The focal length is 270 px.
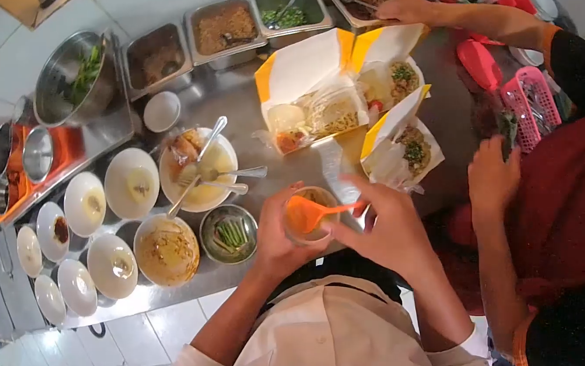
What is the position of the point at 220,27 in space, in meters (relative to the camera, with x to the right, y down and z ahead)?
(-0.172, -0.378, 0.557)

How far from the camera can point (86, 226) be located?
1.790ft

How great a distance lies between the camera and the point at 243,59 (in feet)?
1.955

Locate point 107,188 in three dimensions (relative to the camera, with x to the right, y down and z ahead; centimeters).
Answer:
(-46.1, 0.4, 55.9)

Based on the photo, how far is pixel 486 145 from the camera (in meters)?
0.368

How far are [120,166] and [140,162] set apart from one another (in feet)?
0.204

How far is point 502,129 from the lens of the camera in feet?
1.754

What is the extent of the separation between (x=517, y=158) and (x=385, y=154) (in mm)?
278

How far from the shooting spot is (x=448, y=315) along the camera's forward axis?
275mm

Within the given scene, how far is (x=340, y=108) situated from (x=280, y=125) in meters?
0.133

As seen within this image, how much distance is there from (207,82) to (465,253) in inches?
30.85

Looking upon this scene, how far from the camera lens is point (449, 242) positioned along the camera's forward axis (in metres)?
0.556

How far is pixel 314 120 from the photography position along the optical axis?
0.566m

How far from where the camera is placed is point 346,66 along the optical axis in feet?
1.656

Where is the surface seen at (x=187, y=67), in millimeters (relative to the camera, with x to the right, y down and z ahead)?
(-217, -245, 496)

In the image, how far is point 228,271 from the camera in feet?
1.862
